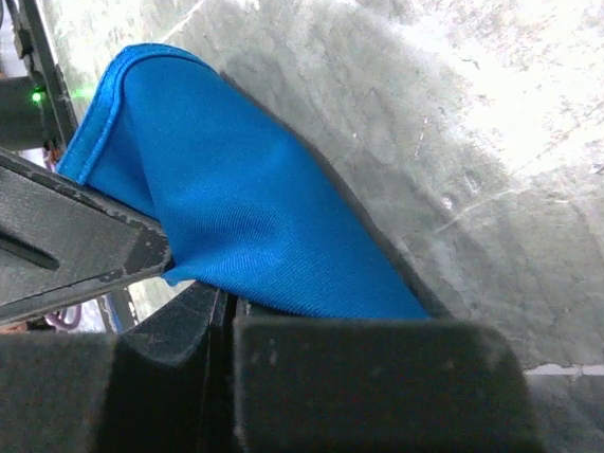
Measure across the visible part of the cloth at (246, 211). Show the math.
Actual span ~ 4.8 cm
Opposite edges: (177, 281), (306, 152)
Span in pixels = sqrt((306 - 177)**2 + (281 - 152)**2) = 182 px
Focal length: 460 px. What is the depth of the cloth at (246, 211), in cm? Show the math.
Distance = focal length * actual span / span in pixels = 460 * 4.8 / 182 = 12.1 cm
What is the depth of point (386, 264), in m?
0.105
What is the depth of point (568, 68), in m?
0.068
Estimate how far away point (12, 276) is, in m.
0.131
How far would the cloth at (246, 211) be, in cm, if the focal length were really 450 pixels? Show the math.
Distance = focal length * actual span / span in pixels = 450 * 4.8 / 182 = 11.9 cm
